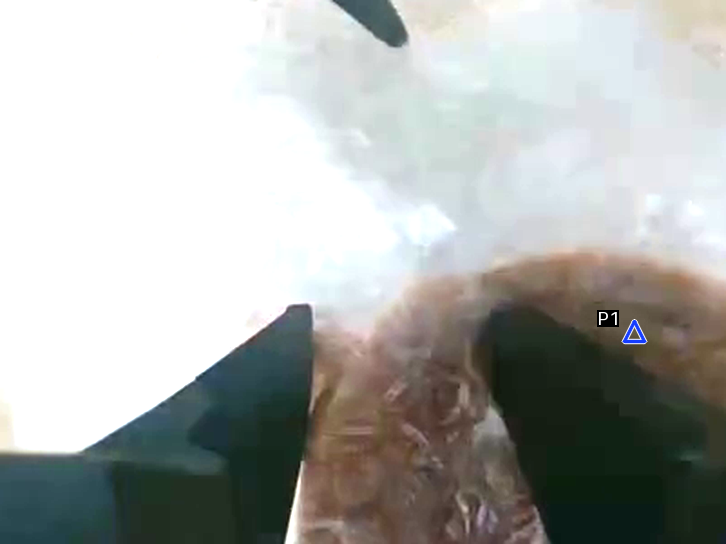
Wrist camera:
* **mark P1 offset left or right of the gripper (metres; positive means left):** -0.073
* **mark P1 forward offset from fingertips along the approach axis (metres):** 0.052
